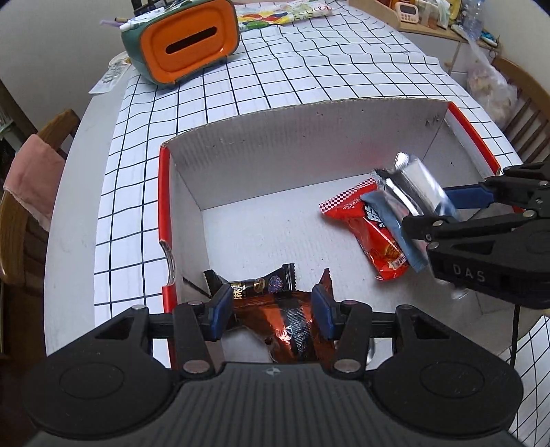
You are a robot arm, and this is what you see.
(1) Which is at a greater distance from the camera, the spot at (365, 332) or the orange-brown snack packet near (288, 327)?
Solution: the orange-brown snack packet near (288, 327)
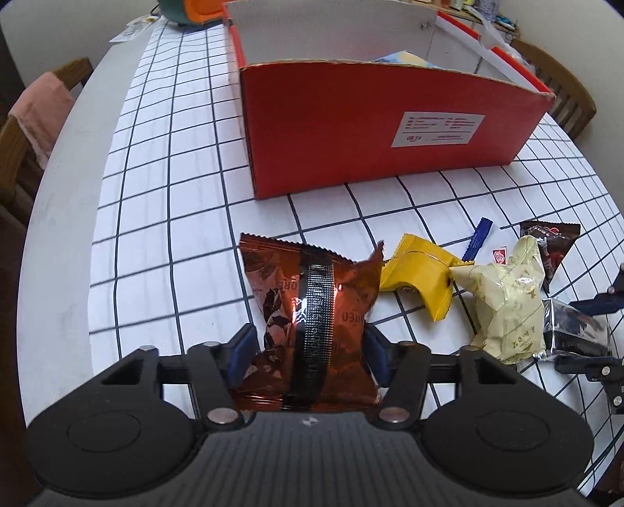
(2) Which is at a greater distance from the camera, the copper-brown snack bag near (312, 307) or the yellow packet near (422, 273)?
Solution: the yellow packet
